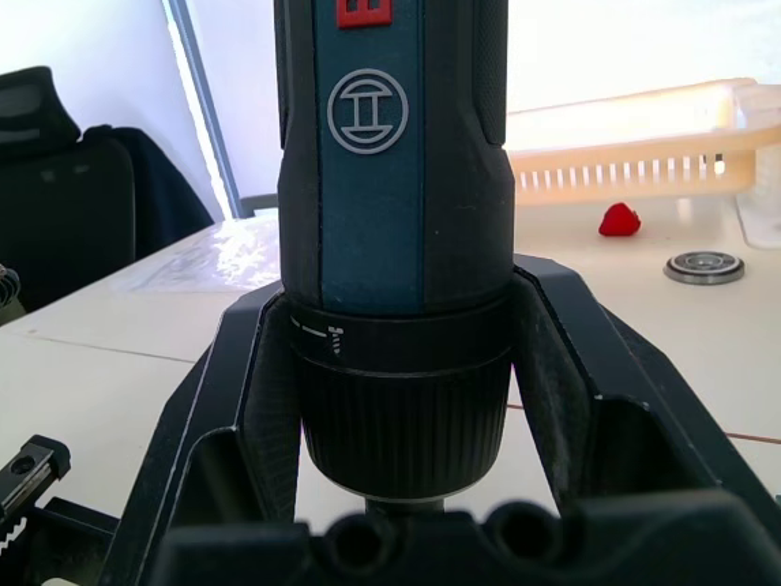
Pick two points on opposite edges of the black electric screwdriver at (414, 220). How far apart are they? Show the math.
Real size ≈ 3.5 cm
Endpoints: (281, 223), (513, 218)
Size in the image = √((513 - 281)² + (223 - 218)²) = 232 px
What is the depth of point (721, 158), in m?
0.396
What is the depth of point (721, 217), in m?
0.463
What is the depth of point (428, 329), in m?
0.076
